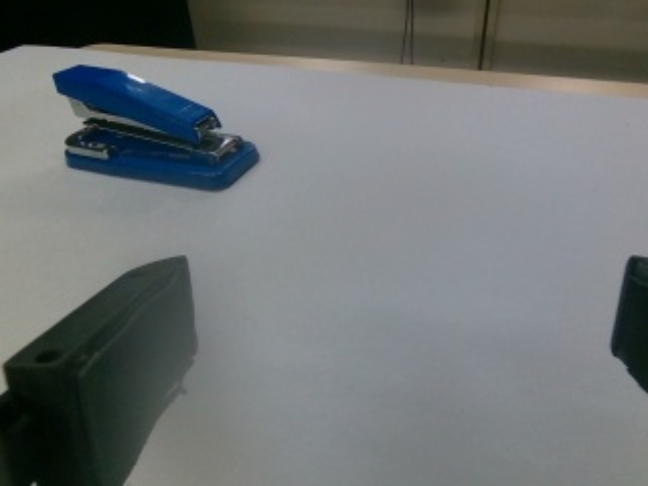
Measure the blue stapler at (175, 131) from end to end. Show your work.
Actual size ≈ 12.3 cm
Edge pixels: (77, 116), (252, 144)
Apparent size = sqrt((252 - 77)^2 + (144 - 116)^2) = 177 px
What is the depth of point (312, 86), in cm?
39.8
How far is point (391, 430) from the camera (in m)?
0.147
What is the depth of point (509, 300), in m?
0.188
